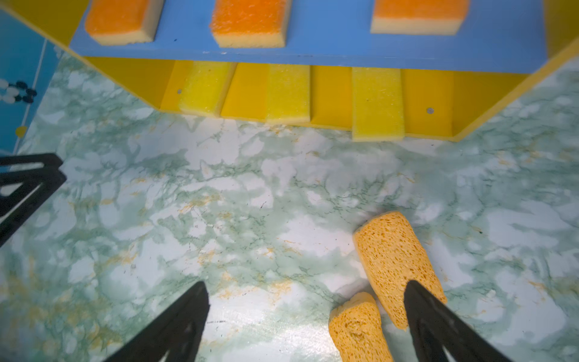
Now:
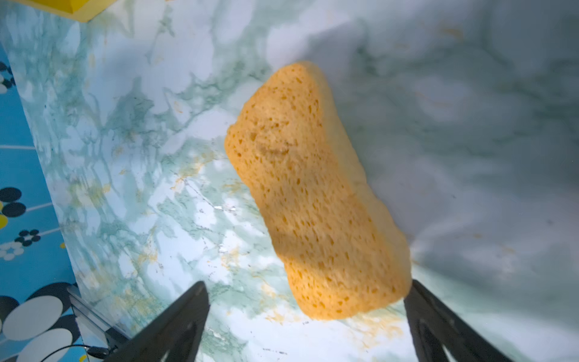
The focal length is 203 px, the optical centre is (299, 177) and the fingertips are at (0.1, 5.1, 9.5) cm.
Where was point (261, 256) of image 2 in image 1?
[229, 255]
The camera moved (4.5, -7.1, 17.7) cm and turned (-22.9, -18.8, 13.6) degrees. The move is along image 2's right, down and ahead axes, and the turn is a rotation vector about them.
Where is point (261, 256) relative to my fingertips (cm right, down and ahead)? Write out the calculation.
In image 1: (229, 255)
Lens distortion: small
Without the rotation = (229, 255) rotated by (22.9, 18.8, -13.6) degrees = (309, 174)
Parallax in y = 174 - 256 = -82 px
Pixels from centre = 174 - 177 = -3 px
Depth = (focal length * move down - pixels from centre * move ahead) / parallax = (203 * (-7.1) - (-3) * 17.7) / (-82) = (-1441.3 - (-53.1)) / (-82) = -1388.2 / (-82) = 16.9 cm
Right of the camera: about -3.2 cm
Down from the camera: about 6.2 cm
From the fingertips = (right, down, depth) - fingertips = (-3.2, 6.2, 16.9) - (0.1, 5.1, 9.5) = (-3.3, 1.1, 7.4) cm
Would the fingertips close on that exact spot? no
